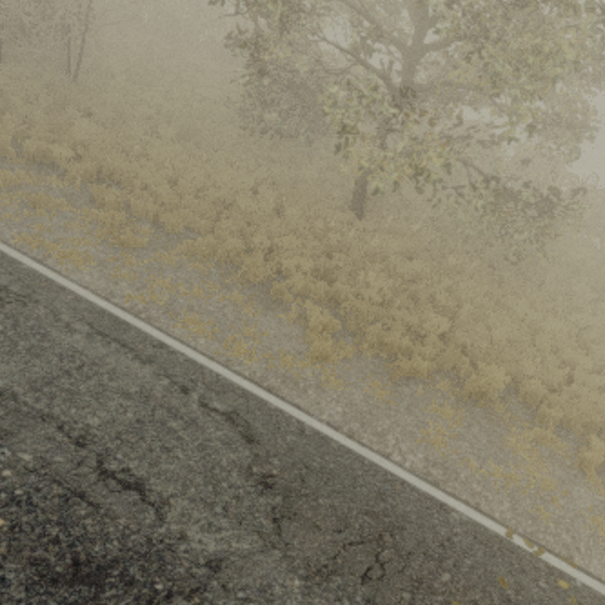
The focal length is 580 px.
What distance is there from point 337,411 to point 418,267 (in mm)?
5231

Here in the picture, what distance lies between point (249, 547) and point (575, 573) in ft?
14.5

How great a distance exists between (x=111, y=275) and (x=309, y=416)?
4.68 meters

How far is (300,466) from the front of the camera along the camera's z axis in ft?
26.8

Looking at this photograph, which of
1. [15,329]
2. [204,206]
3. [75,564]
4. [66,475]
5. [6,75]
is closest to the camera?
[75,564]

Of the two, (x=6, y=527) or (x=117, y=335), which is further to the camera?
(x=117, y=335)

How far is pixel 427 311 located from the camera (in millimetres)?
11805

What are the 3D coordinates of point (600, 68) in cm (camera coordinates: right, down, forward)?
(641, -506, 1167)

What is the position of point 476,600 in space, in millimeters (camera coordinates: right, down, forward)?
(2162, 3680, 6856)

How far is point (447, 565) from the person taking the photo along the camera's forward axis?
7203mm

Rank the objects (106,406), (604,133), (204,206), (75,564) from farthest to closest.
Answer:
(604,133) → (204,206) → (106,406) → (75,564)

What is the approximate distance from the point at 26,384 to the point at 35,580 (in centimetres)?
292

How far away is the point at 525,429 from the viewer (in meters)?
9.61

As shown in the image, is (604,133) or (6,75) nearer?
(6,75)

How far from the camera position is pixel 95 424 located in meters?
8.17

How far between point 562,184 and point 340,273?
35.5 ft

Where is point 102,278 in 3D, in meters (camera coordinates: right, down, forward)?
(-3.46, -0.41, 11.21)

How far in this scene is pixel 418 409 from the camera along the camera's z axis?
985cm

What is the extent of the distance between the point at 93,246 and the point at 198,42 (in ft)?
53.9

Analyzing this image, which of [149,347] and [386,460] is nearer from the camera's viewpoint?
[386,460]

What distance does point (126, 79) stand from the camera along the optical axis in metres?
20.5

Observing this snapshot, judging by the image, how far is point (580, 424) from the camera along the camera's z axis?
9979mm

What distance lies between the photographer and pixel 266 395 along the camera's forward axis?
9.29 metres
